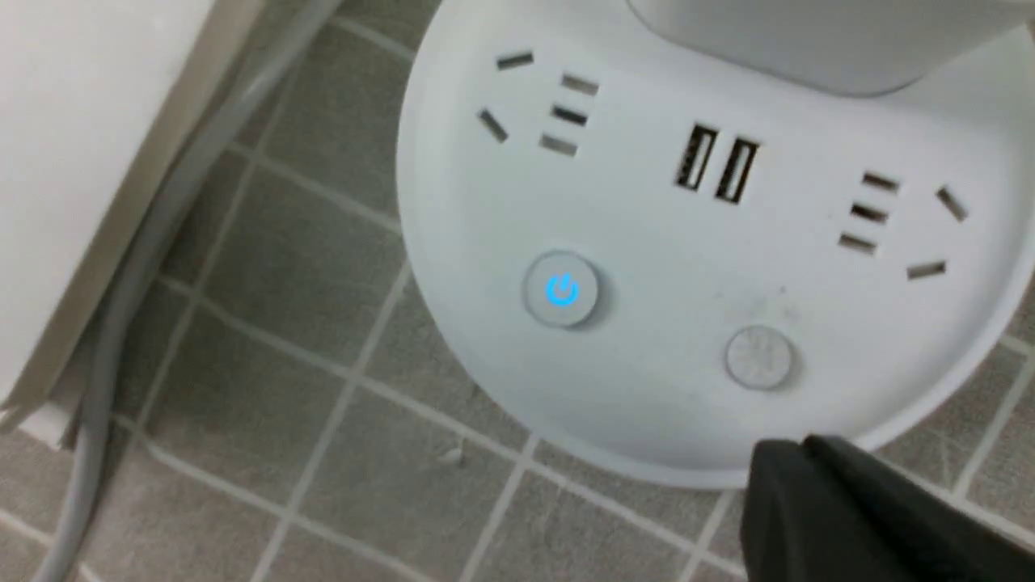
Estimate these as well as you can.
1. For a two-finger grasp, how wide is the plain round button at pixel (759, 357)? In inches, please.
0.6
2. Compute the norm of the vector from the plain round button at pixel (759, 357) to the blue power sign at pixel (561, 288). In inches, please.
1.7
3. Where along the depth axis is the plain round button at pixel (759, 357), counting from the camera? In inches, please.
5.8
